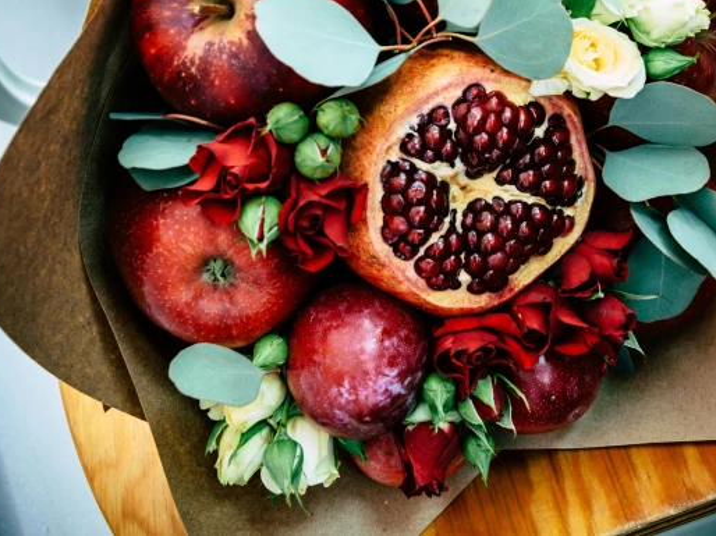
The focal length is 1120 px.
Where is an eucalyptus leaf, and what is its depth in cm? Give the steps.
Position in the image: (316, 38)
Endpoints: (255, 3), (372, 70)
Apparent size = sqrt((372 - 255)^2 + (70 - 3)^2) = 135 px
Physical size ≈ 4.3 cm
Distance from the camera = focal length * physical size / apparent size = 1120 * 4.3 / 135 = 35.7 cm
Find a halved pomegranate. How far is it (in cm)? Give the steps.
Position in the image: (465, 181)
Endpoints: (449, 315), (479, 53)
Apparent size = sqrt((479 - 449)^2 + (315 - 53)^2) = 264 px
Physical size ≈ 9.1 cm
Distance from the camera = focal length * physical size / apparent size = 1120 * 9.1 / 264 = 38.6 cm
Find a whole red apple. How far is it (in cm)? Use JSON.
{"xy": [223, 3], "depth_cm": 38.2}
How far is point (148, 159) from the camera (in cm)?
37.2
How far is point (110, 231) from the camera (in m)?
0.397
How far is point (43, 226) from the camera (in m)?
0.366
